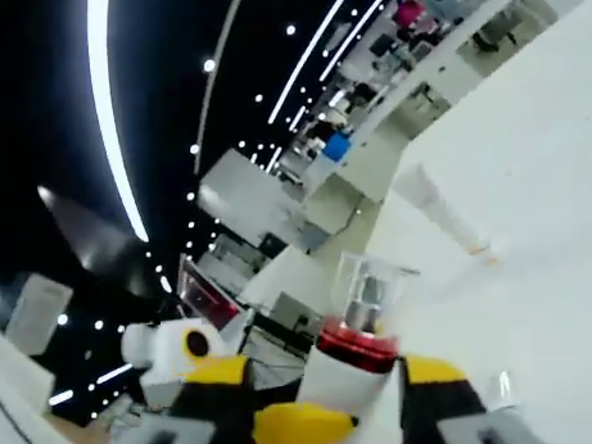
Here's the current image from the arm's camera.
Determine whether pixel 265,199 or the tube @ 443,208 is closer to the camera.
The tube @ 443,208, it seems.
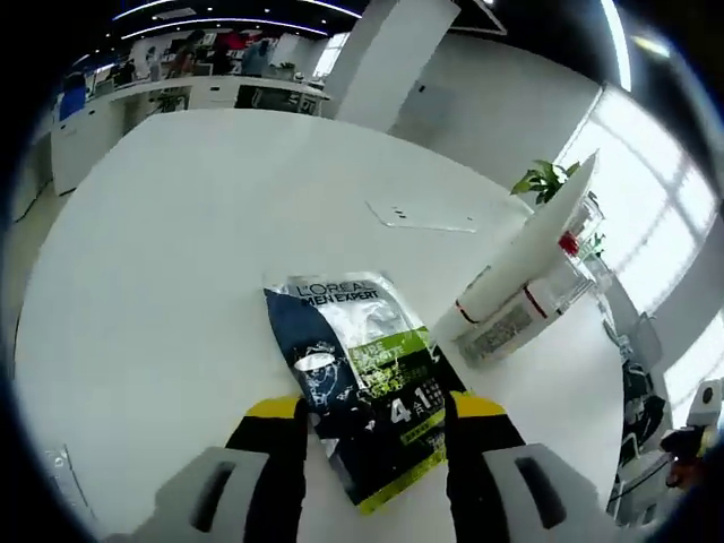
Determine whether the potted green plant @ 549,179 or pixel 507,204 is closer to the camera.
The potted green plant @ 549,179, it seems.
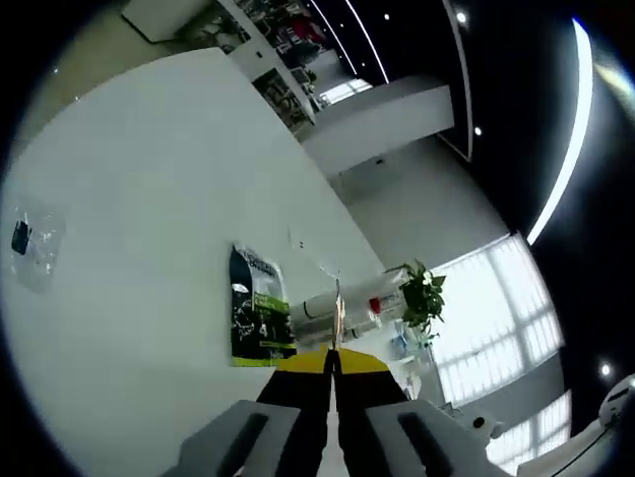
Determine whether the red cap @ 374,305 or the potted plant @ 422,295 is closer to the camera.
The red cap, it seems.
